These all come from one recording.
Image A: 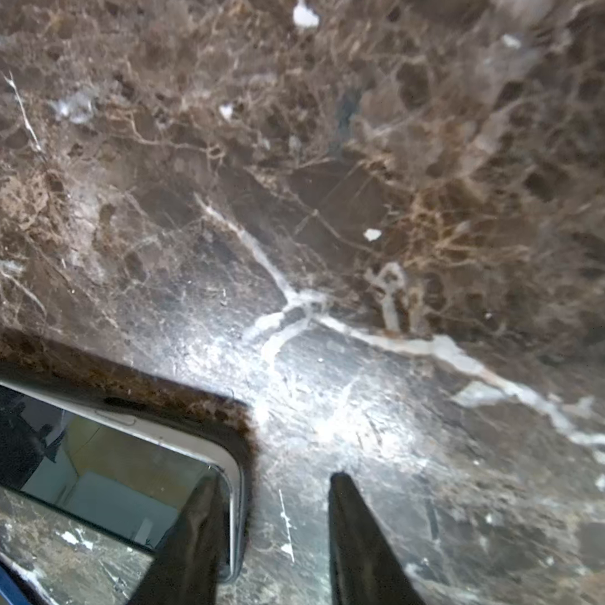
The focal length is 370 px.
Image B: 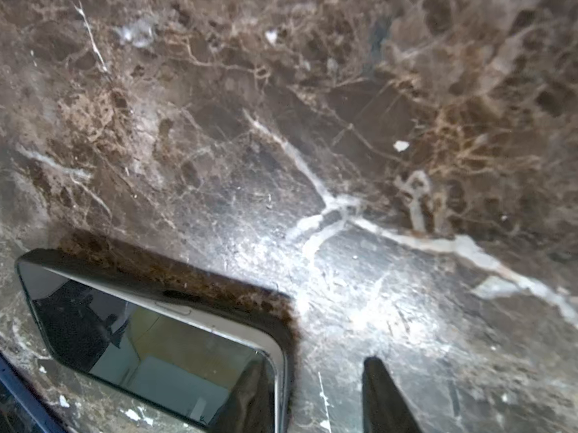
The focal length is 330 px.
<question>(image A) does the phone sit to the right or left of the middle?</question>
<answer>Left.</answer>
